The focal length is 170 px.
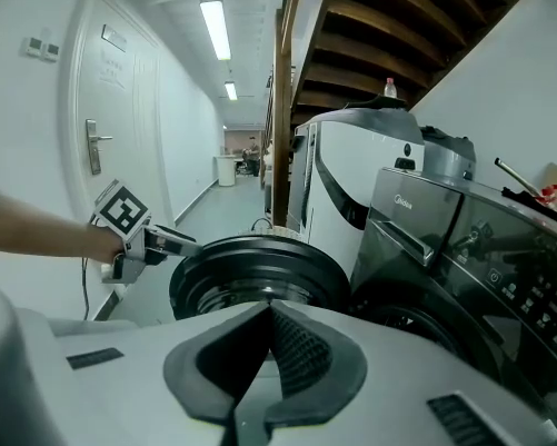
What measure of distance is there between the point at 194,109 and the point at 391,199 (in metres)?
3.147

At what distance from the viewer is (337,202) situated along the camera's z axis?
0.683 m

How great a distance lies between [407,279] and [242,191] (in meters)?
3.294

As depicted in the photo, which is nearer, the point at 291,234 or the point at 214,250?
the point at 214,250

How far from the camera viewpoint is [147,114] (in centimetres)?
113.5

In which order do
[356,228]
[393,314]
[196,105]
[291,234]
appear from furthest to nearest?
[196,105] → [291,234] → [356,228] → [393,314]

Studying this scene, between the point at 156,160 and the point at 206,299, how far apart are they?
172.7 centimetres

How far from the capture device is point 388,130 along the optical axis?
0.528 m

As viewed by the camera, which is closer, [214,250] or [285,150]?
[214,250]

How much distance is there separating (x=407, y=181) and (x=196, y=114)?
127.19 inches

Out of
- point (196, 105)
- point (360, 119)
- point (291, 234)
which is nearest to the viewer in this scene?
point (360, 119)

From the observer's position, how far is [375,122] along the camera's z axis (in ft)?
1.732

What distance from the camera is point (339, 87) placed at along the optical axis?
1.154 meters

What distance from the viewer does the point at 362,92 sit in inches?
47.00

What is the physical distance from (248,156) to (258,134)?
0.664 metres

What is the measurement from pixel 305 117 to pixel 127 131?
161.6 cm

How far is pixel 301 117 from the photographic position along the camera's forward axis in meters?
1.526

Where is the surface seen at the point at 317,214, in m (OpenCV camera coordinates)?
(0.187, -0.042, 0.797)

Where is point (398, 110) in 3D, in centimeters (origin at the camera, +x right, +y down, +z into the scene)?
(49.3, -45.2, 52.3)

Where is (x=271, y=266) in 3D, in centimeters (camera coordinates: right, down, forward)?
(-1.3, 8.6, 32.8)

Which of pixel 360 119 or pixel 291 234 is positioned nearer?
pixel 360 119

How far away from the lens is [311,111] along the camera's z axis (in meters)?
1.497

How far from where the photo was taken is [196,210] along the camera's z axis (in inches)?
92.56
